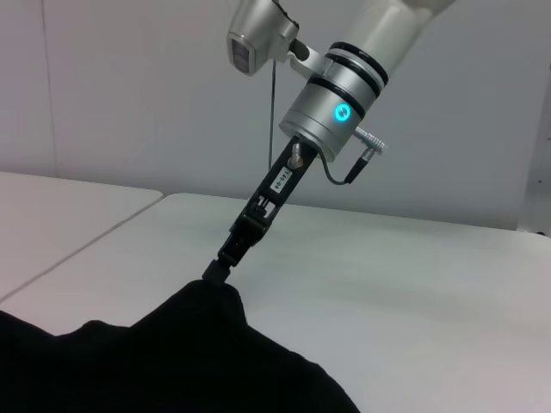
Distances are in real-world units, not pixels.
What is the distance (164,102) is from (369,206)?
0.36 metres

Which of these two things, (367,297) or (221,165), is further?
(221,165)

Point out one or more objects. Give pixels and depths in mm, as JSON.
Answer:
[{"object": "black shirt", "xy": [172, 361], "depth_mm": 395}]

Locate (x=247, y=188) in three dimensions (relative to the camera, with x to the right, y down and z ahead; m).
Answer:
(-0.035, -0.033, 0.838)

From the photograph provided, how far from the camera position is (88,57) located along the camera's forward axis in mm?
827

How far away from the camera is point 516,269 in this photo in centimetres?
61.2

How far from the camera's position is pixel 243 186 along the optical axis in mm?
838

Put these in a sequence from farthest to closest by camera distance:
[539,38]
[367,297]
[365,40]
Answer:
[539,38]
[367,297]
[365,40]

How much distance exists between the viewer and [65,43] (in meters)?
0.83

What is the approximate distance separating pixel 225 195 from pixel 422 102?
33.0 cm

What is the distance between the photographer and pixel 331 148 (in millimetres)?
421

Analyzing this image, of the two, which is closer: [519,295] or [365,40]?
[365,40]

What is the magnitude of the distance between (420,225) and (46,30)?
2.115 ft

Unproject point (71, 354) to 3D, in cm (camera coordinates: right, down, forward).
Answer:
(-15.0, 11.1, 40.2)

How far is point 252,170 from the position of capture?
82.7cm

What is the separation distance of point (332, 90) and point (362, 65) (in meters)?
0.03

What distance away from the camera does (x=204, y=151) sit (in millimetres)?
835

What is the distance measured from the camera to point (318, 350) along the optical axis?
439mm
